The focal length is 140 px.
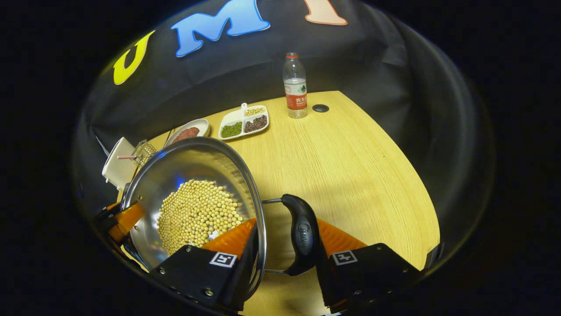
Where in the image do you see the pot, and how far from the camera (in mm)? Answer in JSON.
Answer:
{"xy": [193, 162], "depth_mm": 201}

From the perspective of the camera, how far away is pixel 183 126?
453 mm

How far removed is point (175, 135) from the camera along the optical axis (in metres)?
0.434

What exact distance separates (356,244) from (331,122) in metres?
0.362

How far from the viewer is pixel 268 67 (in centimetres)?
39.8

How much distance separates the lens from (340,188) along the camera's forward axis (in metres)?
0.238

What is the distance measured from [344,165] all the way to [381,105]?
1.631 ft

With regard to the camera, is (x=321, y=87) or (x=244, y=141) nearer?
(x=244, y=141)

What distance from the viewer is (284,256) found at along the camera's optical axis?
17.1 centimetres

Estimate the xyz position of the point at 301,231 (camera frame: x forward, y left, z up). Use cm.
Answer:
(10.0, -1.6, -6.4)

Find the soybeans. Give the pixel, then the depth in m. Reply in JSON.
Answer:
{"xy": [200, 215], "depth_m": 0.171}

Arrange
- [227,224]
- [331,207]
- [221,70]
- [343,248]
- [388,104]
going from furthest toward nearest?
[388,104] → [221,70] → [331,207] → [227,224] → [343,248]

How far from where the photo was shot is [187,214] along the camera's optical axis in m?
0.173

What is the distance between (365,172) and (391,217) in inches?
4.60

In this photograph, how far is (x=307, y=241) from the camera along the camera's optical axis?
0.092 metres

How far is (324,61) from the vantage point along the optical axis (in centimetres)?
38.1

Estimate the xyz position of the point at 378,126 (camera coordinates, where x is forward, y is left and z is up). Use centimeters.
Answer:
(33.2, -28.9, 11.7)

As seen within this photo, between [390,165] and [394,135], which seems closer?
[390,165]
